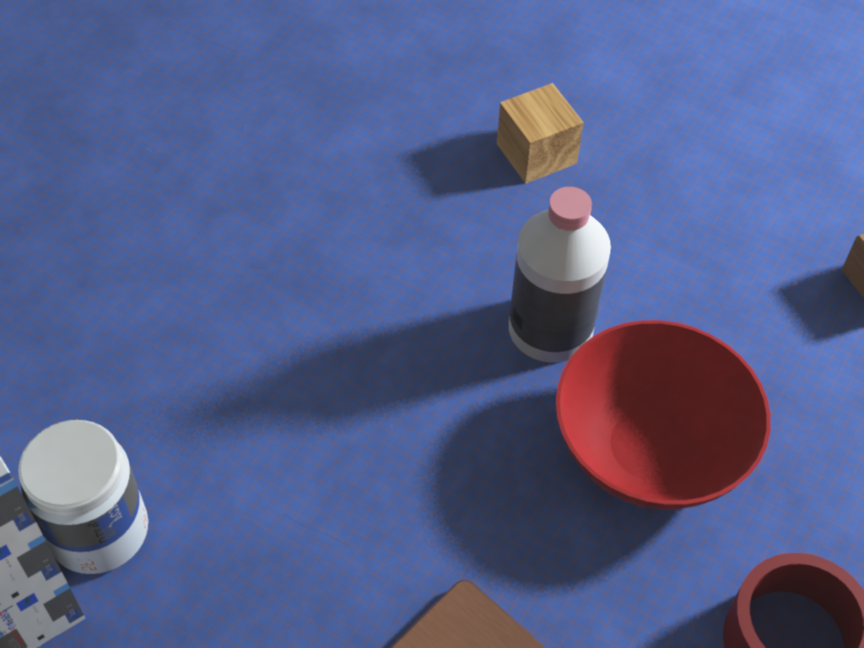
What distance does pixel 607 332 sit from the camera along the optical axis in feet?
3.291

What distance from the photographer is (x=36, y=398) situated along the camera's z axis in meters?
1.029

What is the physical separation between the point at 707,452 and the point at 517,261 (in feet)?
0.671

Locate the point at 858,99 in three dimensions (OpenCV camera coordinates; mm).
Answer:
(396, -209, 1228)

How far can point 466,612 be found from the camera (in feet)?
3.026

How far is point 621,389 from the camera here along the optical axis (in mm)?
1029

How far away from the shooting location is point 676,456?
1005 millimetres

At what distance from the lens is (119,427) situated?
1016 millimetres

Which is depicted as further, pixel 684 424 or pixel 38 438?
pixel 684 424

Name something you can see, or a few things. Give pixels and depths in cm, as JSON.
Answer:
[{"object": "block", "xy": [539, 132], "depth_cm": 112.6}, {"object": "bowl", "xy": [662, 414], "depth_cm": 102.6}]

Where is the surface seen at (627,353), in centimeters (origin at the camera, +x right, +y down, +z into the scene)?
(15.1, 2.3, 102.3)

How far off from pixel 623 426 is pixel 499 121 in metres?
0.308

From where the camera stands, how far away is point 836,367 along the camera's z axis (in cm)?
105.8

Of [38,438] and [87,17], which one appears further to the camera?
[87,17]

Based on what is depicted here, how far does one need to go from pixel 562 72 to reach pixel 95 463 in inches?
23.57

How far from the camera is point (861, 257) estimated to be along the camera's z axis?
1079 millimetres

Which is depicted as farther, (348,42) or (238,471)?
(348,42)

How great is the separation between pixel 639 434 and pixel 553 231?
178mm
